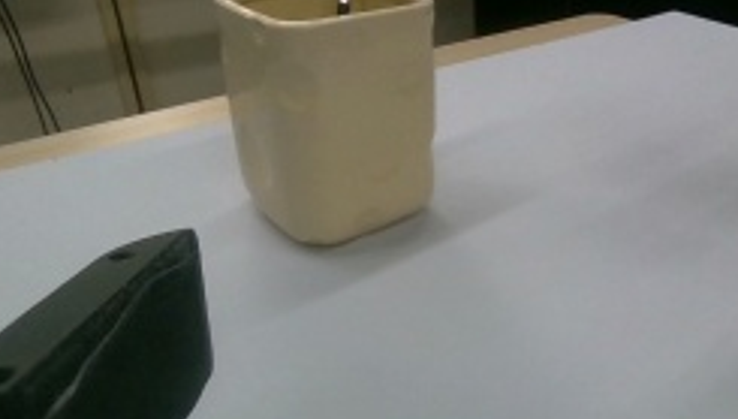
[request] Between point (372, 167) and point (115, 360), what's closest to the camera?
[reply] Point (115, 360)
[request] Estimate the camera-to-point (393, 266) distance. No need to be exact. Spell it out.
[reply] Thirty centimetres
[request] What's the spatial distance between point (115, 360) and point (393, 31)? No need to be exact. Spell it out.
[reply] Twenty-three centimetres
